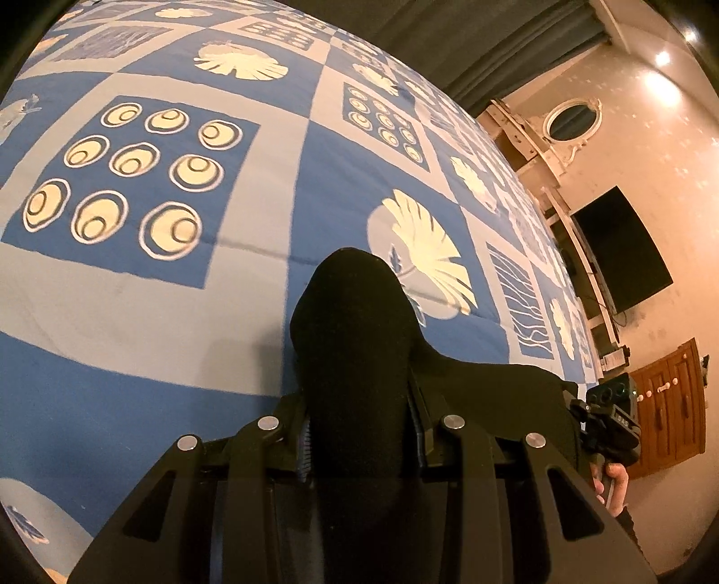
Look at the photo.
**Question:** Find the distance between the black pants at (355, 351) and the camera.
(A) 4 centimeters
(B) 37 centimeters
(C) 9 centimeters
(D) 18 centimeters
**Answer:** (C)

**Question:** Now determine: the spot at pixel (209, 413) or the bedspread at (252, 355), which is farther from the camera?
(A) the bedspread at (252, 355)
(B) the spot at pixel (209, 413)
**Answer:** (A)

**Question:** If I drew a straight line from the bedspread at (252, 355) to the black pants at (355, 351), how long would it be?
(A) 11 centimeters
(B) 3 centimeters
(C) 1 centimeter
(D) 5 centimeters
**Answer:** (D)

